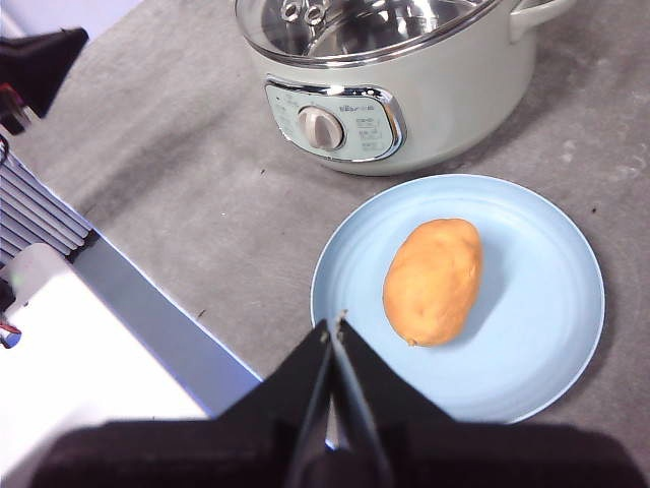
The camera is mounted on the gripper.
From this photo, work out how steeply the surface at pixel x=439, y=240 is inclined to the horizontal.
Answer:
10 degrees
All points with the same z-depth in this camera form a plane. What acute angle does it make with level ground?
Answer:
36 degrees
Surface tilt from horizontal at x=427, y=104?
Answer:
84 degrees
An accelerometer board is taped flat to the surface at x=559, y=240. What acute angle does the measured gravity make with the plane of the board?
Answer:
50 degrees
